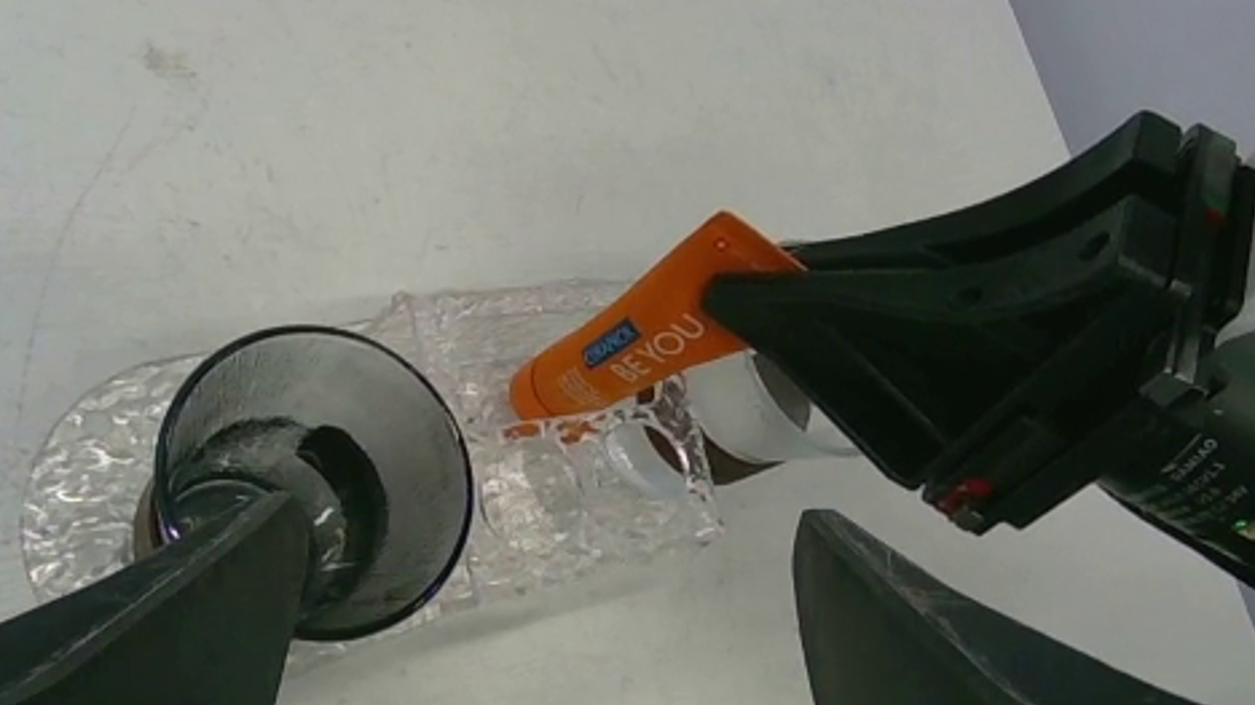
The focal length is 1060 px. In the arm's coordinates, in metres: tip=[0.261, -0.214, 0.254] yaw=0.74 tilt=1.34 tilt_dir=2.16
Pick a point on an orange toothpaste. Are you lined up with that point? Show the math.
Orange toothpaste: at (652, 333)
Where the gripper would land if it went straight down: (166, 703)
Offset right in the image ≈ 0.098 m
Offset up in the image ≈ 0.104 m
Image right, in the arm's axes = (cos(yaw), sin(yaw)) = (cos(0.74), sin(0.74)) = (0.738, 0.674)
Image up, in the arm's axes = (-sin(yaw), cos(yaw)) = (-0.674, 0.738)
Move = offset right × image right + offset up × image up = 0.098 × (0.738, 0.674) + 0.104 × (-0.674, 0.738) = (0.002, 0.143) m
Goal = tip + move = (0.261, -0.214) + (0.002, 0.143) = (0.263, -0.071) m
Length of the move = √(0.002² + 0.143²) = 0.143 m
Lined up (within 0.02 m)? 0.143 ≥ 0.02, so no
